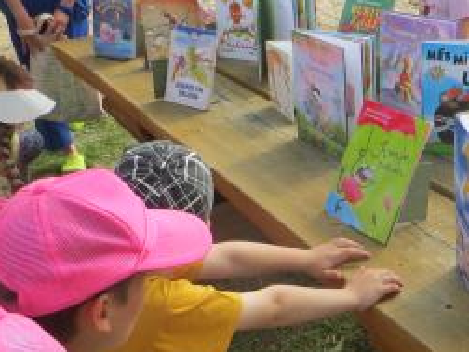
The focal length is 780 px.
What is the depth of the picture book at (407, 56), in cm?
216.2
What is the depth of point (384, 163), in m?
1.840
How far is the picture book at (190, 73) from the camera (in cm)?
273.6
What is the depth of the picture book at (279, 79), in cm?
252.3
